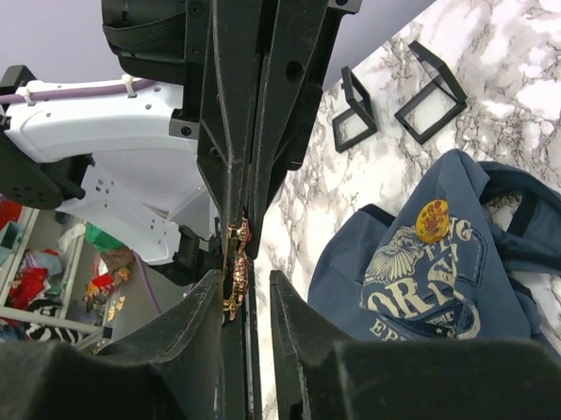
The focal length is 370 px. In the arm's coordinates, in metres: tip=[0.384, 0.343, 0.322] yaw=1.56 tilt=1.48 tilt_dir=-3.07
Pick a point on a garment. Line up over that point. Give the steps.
Garment: pixel (384, 284)
Where the gripper would land: (246, 276)
Error right in the picture ≈ -0.054 m (as if seen from straight overhead; perspective puts the point's pixel right of the landing spot)
Error up in the picture ≈ 0.090 m (as if seen from straight overhead; perspective puts the point's pixel below the landing spot)
Picture right, in the arm's axes = (cos(yaw), sin(yaw)) = (cos(1.56), sin(1.56)) = (0.011, 1.000)
Picture up, in the arm's axes = (-sin(yaw), cos(yaw)) = (-1.000, 0.011)
Move = error right × picture right + error up × picture up = -0.054 × (0.011, 1.000) + 0.090 × (-1.000, 0.011) = (-0.091, -0.053) m
Goal = tip + move = (0.384, 0.343) + (-0.091, -0.053) = (0.293, 0.290) m
Length of the move = √((-0.091)² + (-0.053)²) = 0.105 m
Lined up before moving (within 0.02 m)? 0.105 ≥ 0.02, so no
